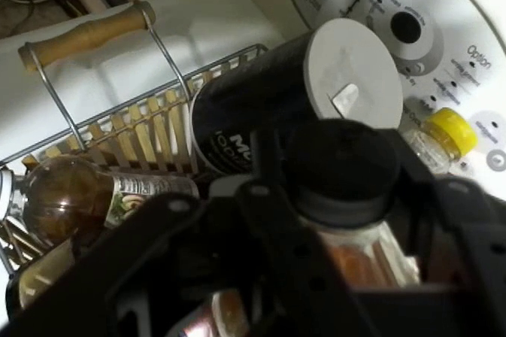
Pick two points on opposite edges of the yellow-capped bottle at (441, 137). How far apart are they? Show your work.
True size ≈ 3.3 cm
Opposite edges: (427, 119), (458, 159)
Size in the image = √((458 − 427)² + (159 − 119)²) = 51 px
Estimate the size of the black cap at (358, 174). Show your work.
True size ≈ 2.9 cm
Opposite edges: (286, 174), (398, 174)
Size in the image = 398 − 286 = 112 px
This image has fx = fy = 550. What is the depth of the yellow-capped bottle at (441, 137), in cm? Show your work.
Depth = focal length × true size / size in the image = 550 × 3.3 / 51 = 35.6 cm
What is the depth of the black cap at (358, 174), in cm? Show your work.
Depth = focal length × true size / size in the image = 550 × 2.9 / 112 = 14.2 cm
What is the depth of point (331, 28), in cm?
35.0
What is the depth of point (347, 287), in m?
0.09
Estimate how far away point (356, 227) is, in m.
0.14
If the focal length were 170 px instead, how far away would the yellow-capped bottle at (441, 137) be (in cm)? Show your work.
Depth = focal length × true size / size in the image = 170 × 3.3 / 51 = 11.0 cm
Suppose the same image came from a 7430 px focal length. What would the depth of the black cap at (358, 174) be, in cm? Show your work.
Depth = focal length × true size / size in the image = 7430 × 2.9 / 112 = 192.4 cm
